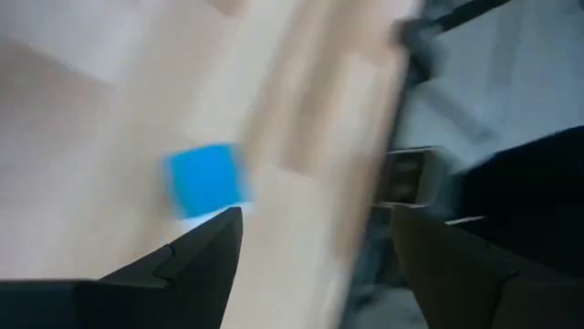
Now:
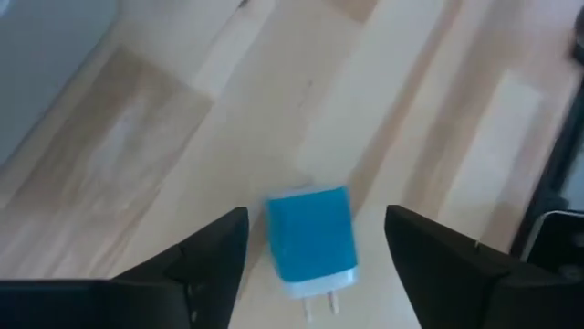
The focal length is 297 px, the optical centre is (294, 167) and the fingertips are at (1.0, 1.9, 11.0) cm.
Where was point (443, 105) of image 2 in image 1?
[305, 79]
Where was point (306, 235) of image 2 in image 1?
[200, 179]
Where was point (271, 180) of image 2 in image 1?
[167, 147]
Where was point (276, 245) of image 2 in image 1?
[177, 191]
